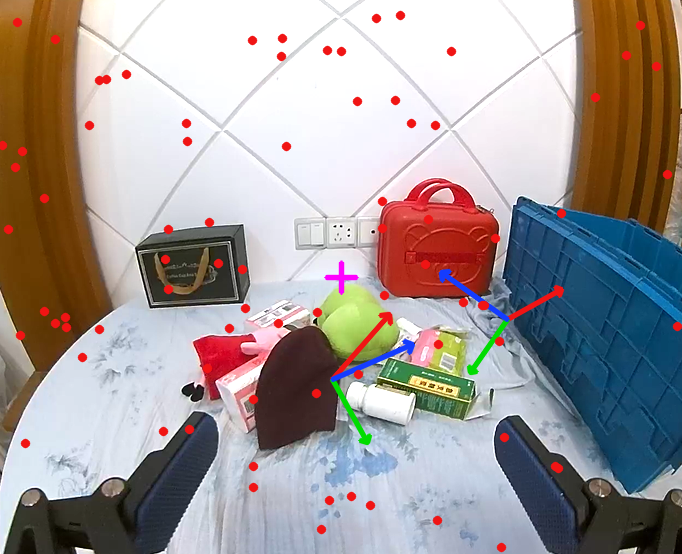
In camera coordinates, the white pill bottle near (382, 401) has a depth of 46.2 centimetres.
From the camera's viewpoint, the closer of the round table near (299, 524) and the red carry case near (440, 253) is the round table.
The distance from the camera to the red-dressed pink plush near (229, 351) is 51.0 centimetres.
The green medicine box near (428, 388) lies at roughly 47.8 centimetres from the camera.
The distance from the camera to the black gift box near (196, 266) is 71.4 centimetres.
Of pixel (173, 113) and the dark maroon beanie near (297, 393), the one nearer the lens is the dark maroon beanie near (297, 393).
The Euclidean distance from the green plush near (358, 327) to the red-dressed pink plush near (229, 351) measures 21.8 centimetres.
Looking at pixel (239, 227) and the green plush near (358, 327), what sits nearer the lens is the green plush near (358, 327).
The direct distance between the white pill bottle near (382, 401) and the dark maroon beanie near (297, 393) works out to 12.6 centimetres.
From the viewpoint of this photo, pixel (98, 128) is 61.9 centimetres away.
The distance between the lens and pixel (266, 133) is 75.1 centimetres.
